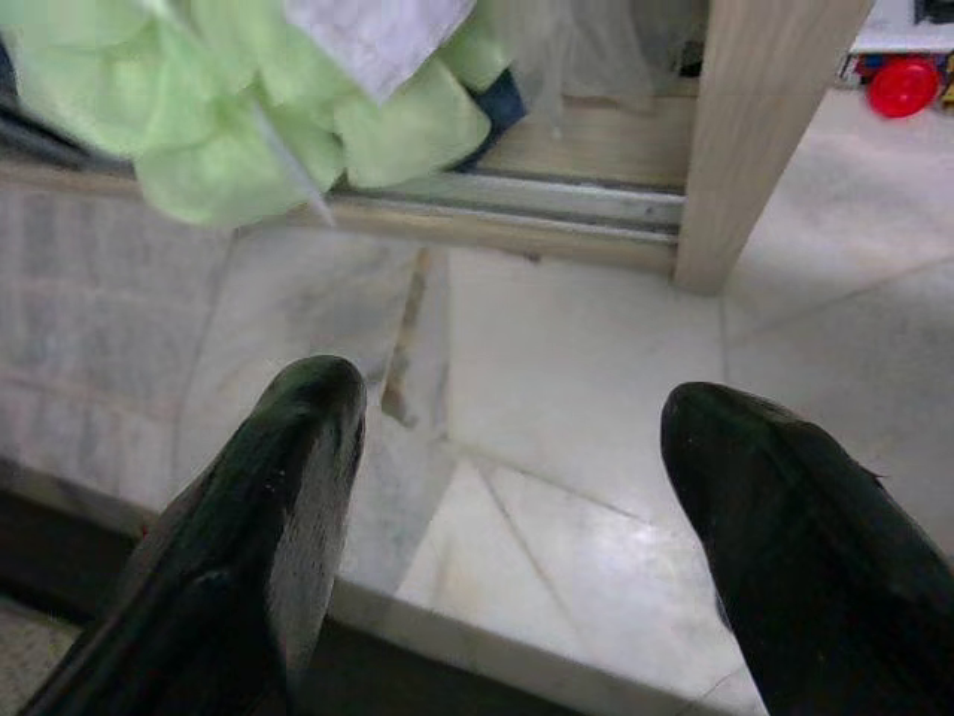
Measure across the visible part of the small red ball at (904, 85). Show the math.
Physical size ≈ 5.7 cm
Edges: (904, 57), (904, 118)
Size in the image = 118 - 57 = 61 px
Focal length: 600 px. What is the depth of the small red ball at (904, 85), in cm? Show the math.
Depth = focal length * physical size / size in the image = 600 * 5.7 / 61 = 56.1 cm
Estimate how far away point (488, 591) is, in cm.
67.8
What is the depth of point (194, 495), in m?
0.06
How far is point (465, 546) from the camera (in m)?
0.69
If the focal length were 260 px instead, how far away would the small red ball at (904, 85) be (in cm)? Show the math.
Depth = focal length * physical size / size in the image = 260 * 5.7 / 61 = 24.3 cm
